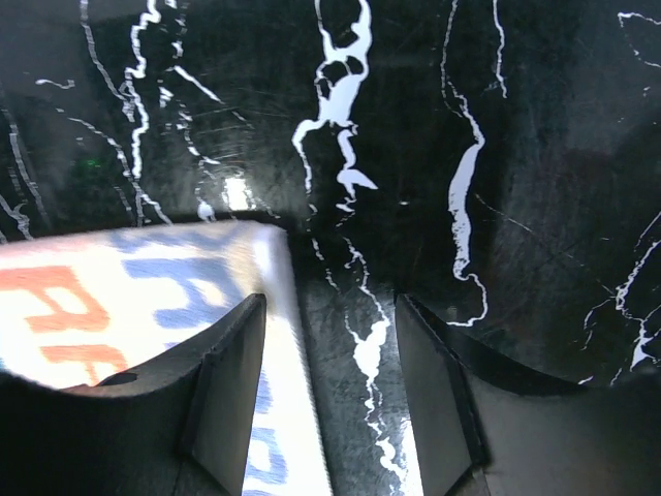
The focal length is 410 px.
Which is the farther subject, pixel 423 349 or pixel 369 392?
pixel 369 392

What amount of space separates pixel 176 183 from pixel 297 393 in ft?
0.319

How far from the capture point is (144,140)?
14.5 cm

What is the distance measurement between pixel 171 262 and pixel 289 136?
6.6 centimetres

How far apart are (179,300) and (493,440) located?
0.133 m

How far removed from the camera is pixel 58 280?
0.536 ft

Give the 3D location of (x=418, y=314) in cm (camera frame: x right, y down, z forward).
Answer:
(2.5, 1.8, 11.9)

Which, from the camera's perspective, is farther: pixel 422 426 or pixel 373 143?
pixel 373 143

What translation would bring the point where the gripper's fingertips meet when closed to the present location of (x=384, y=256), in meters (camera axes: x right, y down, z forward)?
(0.020, -0.018, 0.000)

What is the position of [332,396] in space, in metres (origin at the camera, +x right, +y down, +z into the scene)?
(-0.001, 0.062, 0.175)

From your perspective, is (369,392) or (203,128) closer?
(203,128)

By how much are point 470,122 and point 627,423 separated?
4.35 inches

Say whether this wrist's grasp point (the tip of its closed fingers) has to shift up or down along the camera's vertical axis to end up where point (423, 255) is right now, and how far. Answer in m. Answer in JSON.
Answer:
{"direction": "up", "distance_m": 0.018}

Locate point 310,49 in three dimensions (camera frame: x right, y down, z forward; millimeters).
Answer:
(-8, -65, 128)

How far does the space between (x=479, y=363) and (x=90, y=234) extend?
15.2 centimetres

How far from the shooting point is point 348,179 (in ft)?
0.463

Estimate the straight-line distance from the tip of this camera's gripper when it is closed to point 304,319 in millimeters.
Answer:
19

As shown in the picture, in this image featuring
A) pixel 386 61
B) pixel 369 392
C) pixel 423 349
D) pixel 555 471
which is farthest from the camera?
pixel 369 392

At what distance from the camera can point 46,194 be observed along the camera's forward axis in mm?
157

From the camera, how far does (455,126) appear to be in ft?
0.430

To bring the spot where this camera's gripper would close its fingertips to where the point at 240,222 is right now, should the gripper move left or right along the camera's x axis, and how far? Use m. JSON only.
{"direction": "left", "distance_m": 0.034}

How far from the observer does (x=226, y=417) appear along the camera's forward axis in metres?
0.096

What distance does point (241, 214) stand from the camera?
0.150m

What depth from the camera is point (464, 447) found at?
73 millimetres

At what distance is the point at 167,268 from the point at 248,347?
0.059 metres

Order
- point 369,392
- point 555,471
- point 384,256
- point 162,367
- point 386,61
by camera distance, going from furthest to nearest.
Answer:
1. point 369,392
2. point 384,256
3. point 386,61
4. point 162,367
5. point 555,471

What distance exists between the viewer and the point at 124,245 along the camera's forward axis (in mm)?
156
